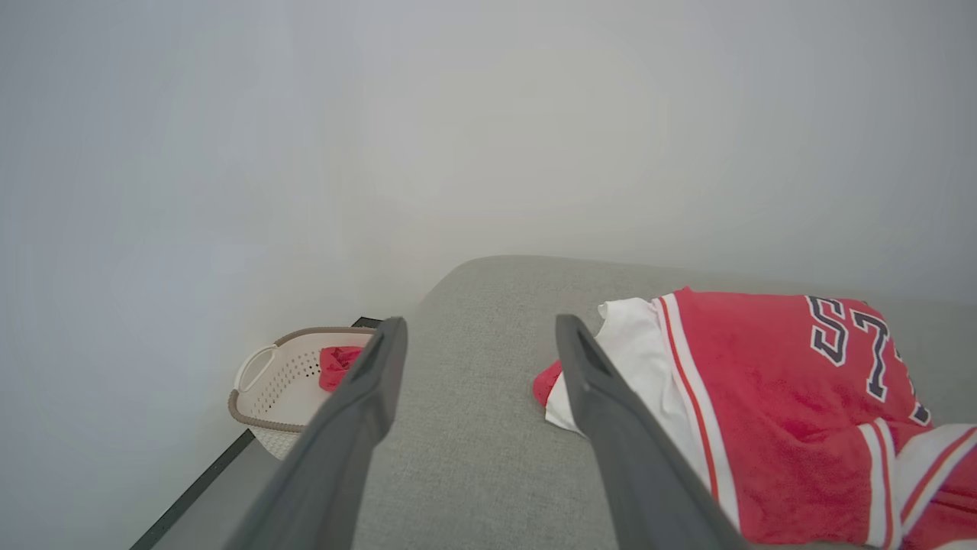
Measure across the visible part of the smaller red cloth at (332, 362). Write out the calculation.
True span ≈ 8.4 cm
Opposite edges: (319, 383), (344, 346)
Apparent span = sqrt((344 - 319)^2 + (383 - 346)^2) = 45 px
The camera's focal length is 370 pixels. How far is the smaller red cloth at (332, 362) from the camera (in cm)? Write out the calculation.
Depth = focal length * true span / apparent span = 370 * 8.4 / 45 = 69.1 cm
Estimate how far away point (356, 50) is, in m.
0.65
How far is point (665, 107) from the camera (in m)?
0.56
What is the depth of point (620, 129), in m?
0.59
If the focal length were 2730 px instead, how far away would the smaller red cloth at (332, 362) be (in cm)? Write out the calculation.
Depth = focal length * true span / apparent span = 2730 * 8.4 / 45 = 509.6 cm
